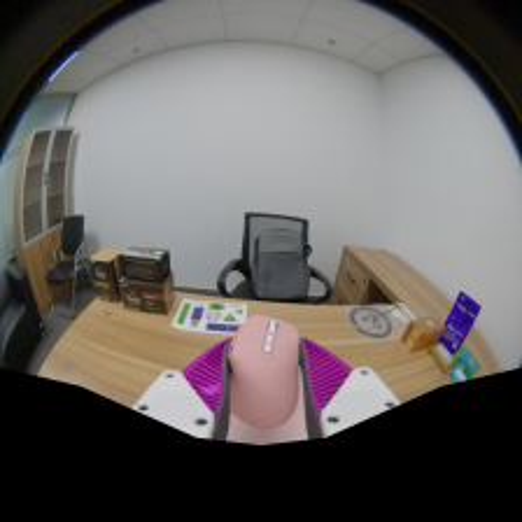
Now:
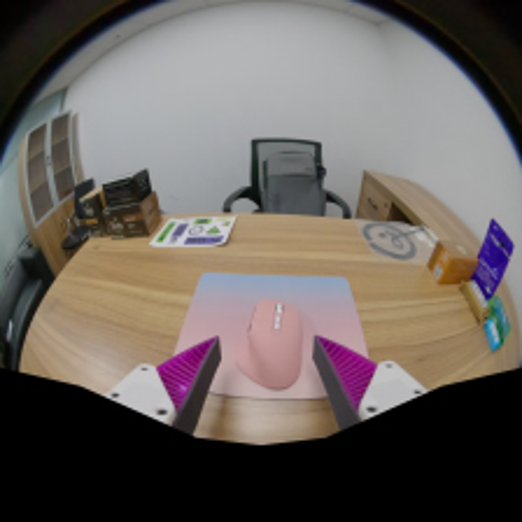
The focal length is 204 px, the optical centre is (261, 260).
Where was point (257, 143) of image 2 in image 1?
[250, 216]
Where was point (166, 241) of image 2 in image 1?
[187, 323]
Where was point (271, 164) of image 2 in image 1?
[263, 241]
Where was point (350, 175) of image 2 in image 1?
[329, 247]
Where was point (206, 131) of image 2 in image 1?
[200, 195]
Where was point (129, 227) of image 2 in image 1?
[147, 303]
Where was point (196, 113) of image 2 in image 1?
[193, 173]
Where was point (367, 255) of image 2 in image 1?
[354, 338]
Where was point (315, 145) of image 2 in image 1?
[303, 222]
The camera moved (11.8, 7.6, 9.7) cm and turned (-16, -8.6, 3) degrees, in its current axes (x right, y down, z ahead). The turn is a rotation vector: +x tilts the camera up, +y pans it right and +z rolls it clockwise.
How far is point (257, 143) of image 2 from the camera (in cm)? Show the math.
Match in image 1: (250, 216)
Lens distortion: too large to triangulate
Depth: about 108.4 cm
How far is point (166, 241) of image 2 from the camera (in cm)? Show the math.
Match in image 1: (187, 323)
Lens distortion: too large to triangulate
Depth: about 46.0 cm
